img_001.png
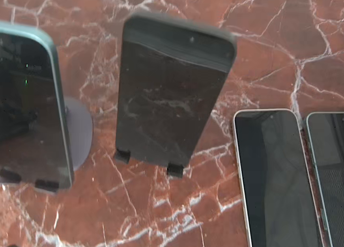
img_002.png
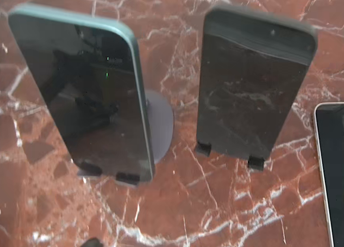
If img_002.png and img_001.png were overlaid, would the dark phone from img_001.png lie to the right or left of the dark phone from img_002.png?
Left
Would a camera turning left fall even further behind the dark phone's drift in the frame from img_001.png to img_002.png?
Yes
